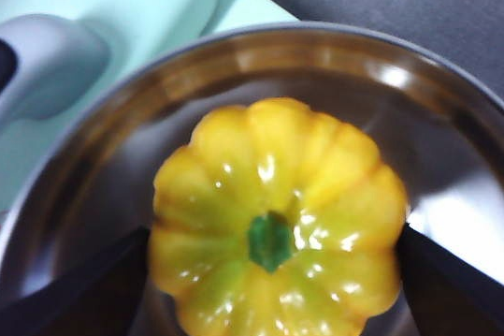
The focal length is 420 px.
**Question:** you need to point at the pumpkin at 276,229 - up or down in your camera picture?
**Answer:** Up.

